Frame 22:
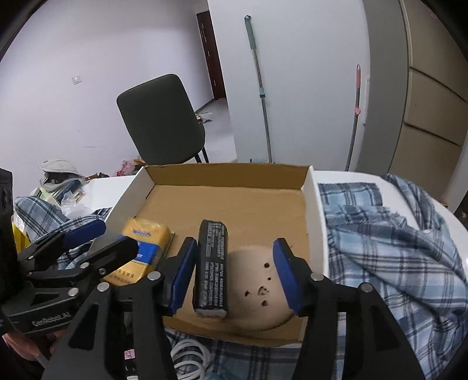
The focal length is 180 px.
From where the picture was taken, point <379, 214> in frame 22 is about 17.0 cm away.
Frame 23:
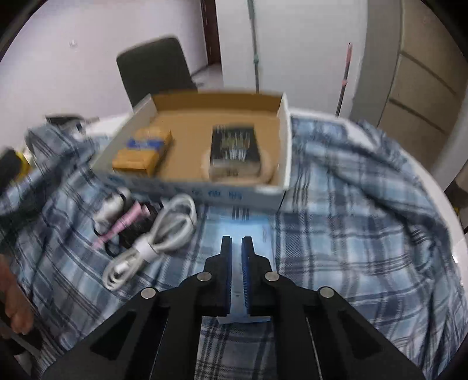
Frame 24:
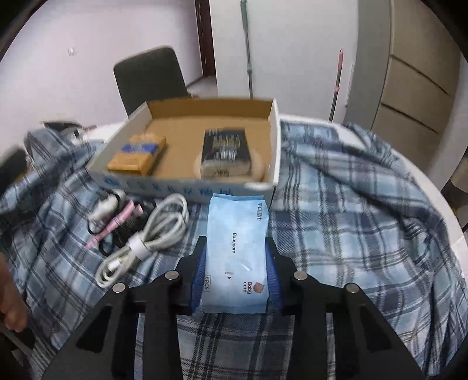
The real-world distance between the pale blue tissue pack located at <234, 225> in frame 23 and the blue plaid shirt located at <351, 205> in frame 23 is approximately 13.2 cm.
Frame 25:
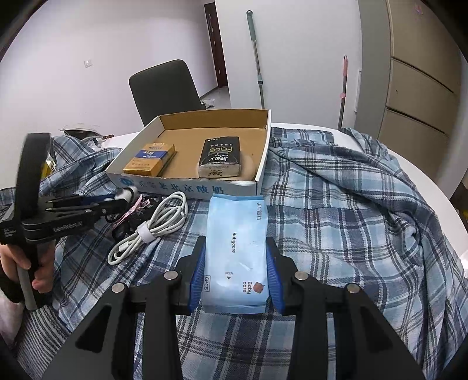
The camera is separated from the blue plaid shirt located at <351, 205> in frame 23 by 17.0 cm.
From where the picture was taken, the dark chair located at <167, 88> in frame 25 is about 82.4 cm away.
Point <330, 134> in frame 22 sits 104.9 cm from the camera.
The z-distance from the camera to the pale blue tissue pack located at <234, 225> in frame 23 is 16.8 cm.
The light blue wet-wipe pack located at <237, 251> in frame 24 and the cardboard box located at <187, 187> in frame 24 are 8.4 cm apart.
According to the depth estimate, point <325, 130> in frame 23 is 25.3 cm from the camera.
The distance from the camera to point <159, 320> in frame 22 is 5.0 cm.
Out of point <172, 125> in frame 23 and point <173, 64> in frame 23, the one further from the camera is point <173, 64> in frame 23.
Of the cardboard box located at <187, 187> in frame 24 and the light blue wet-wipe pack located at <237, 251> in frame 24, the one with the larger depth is the cardboard box.
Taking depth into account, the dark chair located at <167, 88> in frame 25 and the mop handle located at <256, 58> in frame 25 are 61.4 cm apart.
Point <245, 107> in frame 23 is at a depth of 26.7 cm.
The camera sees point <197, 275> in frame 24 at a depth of 8.3 cm.
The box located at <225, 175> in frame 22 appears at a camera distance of 23.1 cm.
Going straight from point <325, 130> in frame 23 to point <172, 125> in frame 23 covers 25.3 cm.
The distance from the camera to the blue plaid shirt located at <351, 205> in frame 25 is 18.5 cm.
